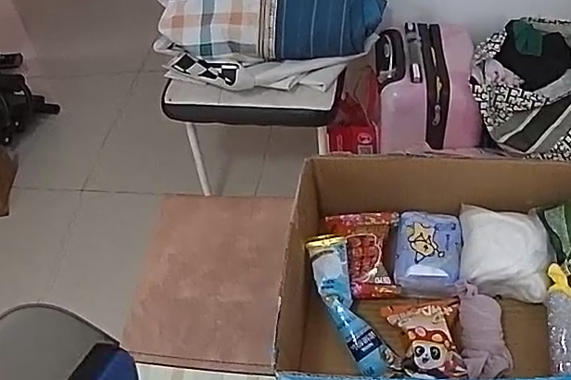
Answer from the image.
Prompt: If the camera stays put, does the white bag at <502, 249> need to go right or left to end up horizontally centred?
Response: Left

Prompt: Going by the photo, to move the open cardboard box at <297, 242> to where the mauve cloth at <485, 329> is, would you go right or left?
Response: Right

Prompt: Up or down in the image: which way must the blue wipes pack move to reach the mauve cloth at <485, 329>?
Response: Down

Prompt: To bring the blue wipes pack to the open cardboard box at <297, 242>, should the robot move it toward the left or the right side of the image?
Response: Left

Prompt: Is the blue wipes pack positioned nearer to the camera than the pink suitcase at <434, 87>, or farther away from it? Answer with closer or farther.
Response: Closer

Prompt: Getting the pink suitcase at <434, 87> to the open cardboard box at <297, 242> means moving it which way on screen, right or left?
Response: Left

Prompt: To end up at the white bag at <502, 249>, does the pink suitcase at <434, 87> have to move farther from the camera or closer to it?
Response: Closer

